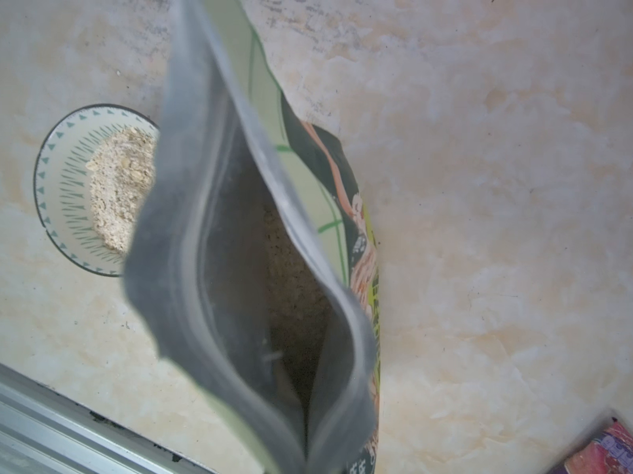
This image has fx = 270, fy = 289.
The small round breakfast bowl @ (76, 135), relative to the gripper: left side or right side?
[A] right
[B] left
[B] left

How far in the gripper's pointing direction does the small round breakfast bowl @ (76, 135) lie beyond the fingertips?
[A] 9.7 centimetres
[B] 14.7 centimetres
[B] 14.7 centimetres

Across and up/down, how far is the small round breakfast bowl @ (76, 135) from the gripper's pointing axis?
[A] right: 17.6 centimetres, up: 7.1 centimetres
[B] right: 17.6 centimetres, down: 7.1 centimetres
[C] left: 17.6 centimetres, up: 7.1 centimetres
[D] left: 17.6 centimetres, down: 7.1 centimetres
[C] left: 17.6 centimetres, up: 7.1 centimetres

